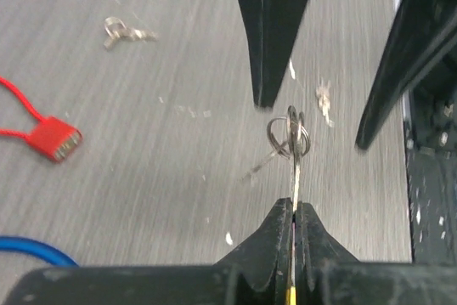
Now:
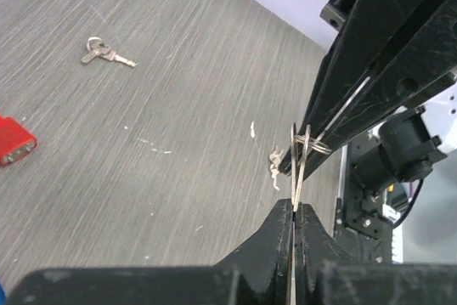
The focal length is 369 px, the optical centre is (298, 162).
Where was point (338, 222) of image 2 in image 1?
[409, 145]
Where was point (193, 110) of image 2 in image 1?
[224, 65]
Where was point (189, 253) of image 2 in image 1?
[248, 208]
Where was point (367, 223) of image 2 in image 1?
[443, 139]
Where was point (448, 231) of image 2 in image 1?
out of view
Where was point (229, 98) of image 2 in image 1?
hidden
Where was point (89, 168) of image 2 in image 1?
[135, 147]
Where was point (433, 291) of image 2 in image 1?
on the gripper
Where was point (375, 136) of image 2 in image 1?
hidden
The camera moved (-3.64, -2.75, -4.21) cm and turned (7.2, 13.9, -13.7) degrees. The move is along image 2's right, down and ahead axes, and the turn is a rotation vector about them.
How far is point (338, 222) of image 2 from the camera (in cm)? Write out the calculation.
In image 1: (409, 145)
Lens distortion: small
With the camera's turn undone = (409, 145) rotated by (-7.2, -13.9, 13.7) degrees = (313, 206)
Disparity in x = 313 - 338 = -25 px
Pixels from centre = 313 - 298 = 15 px
Depth = (focal length · move right - pixels from centre · move ahead) / disparity = (369 · (-3.64) - 15 · (-4.21)) / (-25) = (-1343.16 - (-63.15)) / (-25) = -1280.01 / (-25) = 51.2 cm
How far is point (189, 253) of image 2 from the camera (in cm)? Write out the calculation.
In image 1: (248, 208)
Lens distortion: small
With the camera's turn undone = (248, 208) rotated by (-7.2, -13.9, 13.7) degrees = (134, 235)
Disparity in x = 134 - 189 = -55 px
Pixels from centre = 134 - 298 = -164 px
Depth = (focal length · move right - pixels from centre · move ahead) / disparity = (369 · (-3.64) - (-164) · (-4.21)) / (-55) = (-1343.16 - 690.44) / (-55) = -2033.6 / (-55) = 37.0 cm
